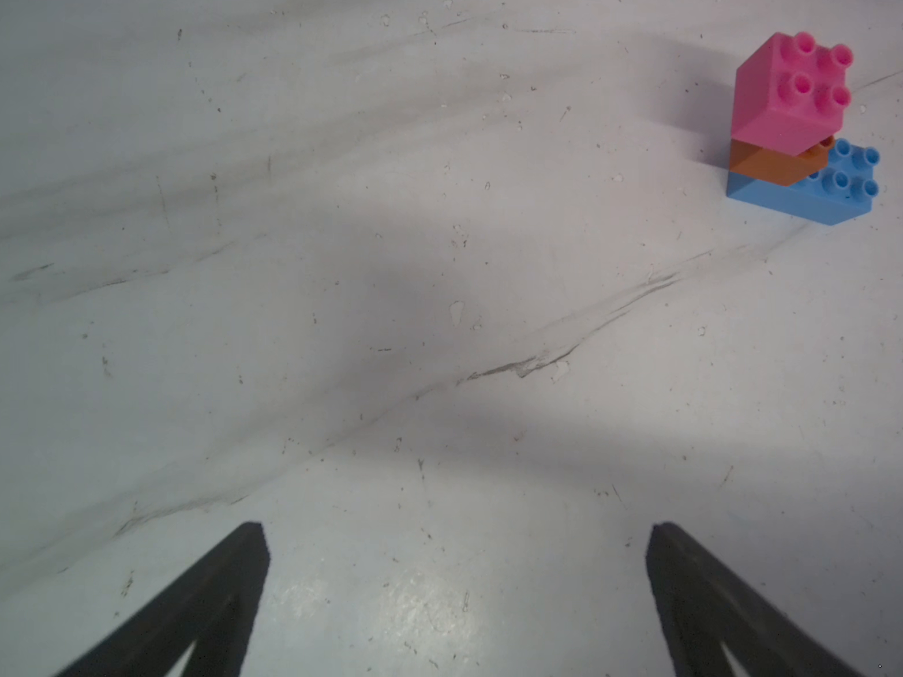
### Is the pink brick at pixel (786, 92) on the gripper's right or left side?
right

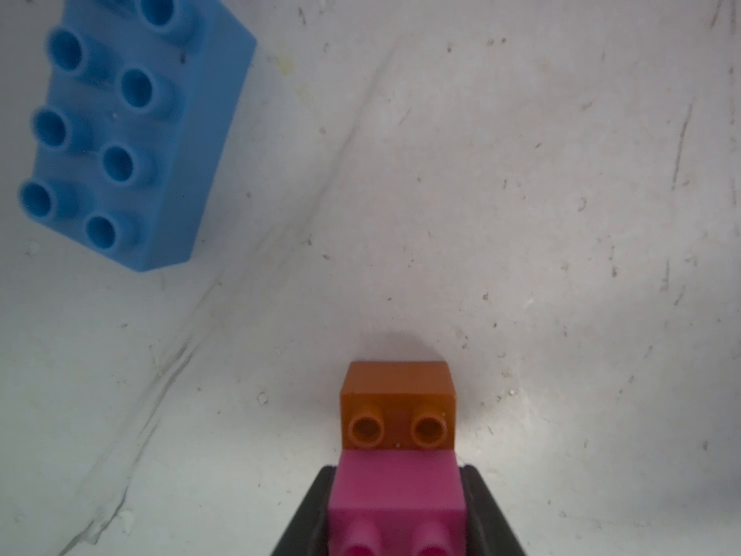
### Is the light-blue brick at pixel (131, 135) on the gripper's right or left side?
left

